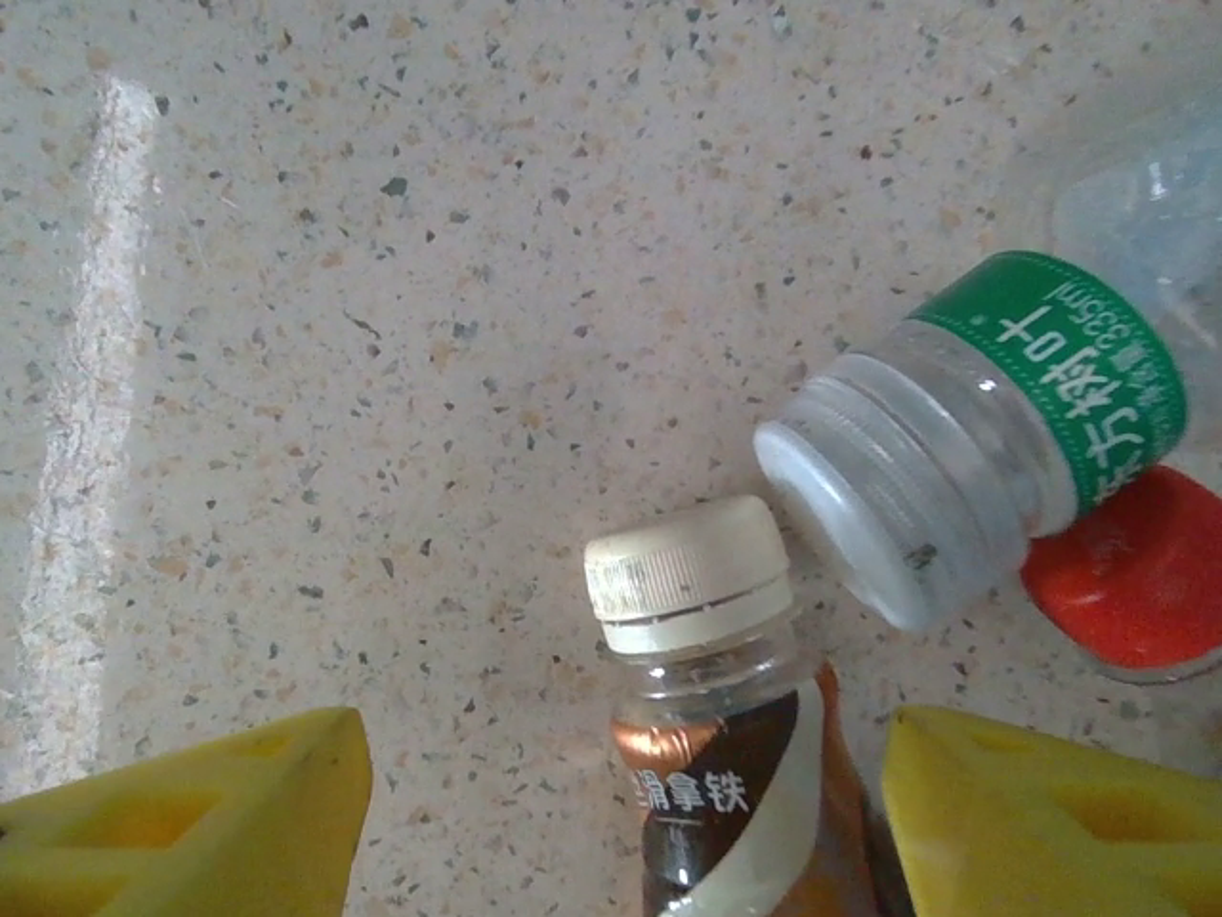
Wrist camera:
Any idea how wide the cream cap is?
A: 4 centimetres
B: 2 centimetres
B
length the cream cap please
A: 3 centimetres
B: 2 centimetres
A
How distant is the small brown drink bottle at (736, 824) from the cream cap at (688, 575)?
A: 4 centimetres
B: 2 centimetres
A
